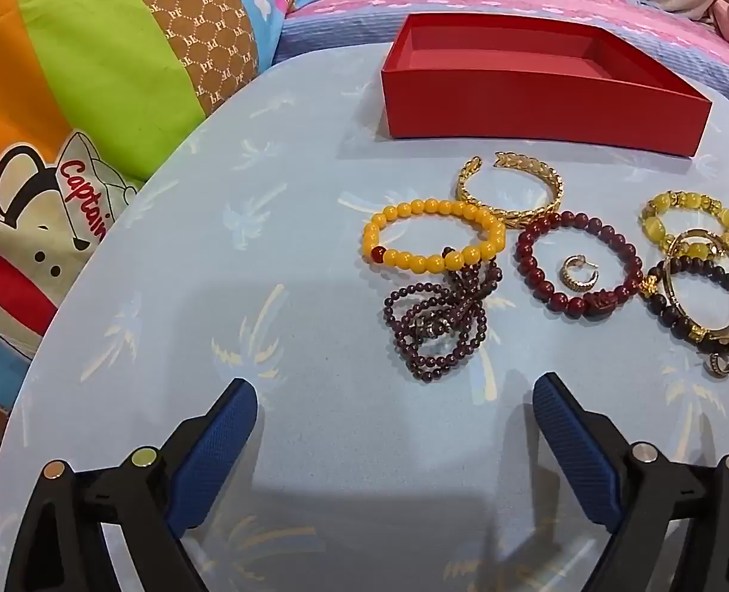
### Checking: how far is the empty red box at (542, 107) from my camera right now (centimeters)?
Somewhere near 18.9 cm.

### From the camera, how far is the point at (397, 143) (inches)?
It's roughly 9.0 in from the lens.

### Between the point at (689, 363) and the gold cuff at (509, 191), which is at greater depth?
The more distant is the gold cuff at (509, 191).

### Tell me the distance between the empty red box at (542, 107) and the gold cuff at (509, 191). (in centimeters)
The distance is about 6.9 cm.

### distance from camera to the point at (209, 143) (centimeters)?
Depth: 28.0 cm.

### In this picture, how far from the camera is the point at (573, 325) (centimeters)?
I'd say 13.1 cm.

